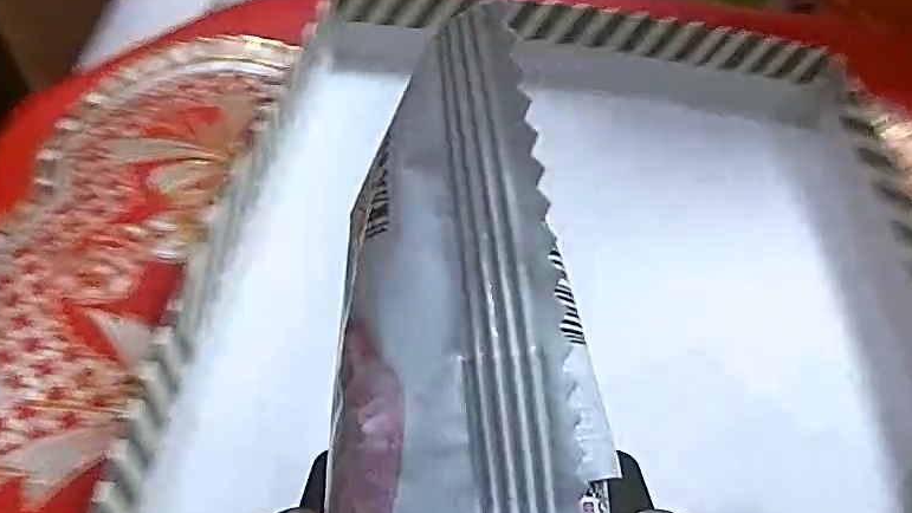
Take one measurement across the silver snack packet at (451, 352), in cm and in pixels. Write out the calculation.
Real span ≈ 2.7 cm
Endpoints: (343, 346), (587, 360)
Span in pixels = √((587 - 343)² + (360 - 346)²) = 244 px
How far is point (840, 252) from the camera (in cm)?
24.9
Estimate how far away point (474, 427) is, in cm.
7.0
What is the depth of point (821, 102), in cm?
29.4
